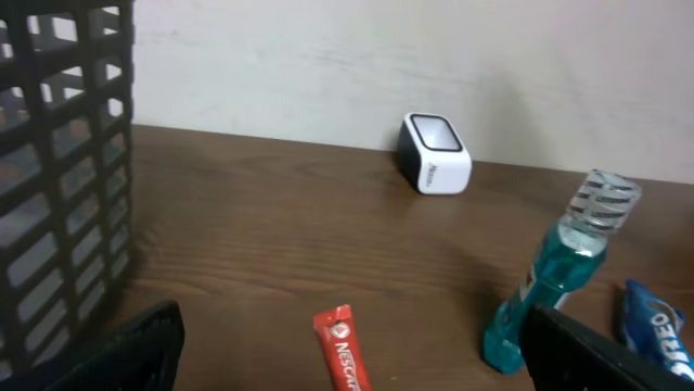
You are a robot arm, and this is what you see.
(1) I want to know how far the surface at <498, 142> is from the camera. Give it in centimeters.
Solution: roughly 67.7 cm
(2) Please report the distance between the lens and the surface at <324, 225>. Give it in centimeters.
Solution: roughly 42.5 cm
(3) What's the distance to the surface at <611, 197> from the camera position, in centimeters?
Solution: roughly 22.2 cm
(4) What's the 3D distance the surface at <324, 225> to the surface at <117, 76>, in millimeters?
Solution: roughly 269 mm
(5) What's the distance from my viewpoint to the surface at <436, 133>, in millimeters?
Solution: roughly 546 mm
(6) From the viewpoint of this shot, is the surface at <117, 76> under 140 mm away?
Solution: no
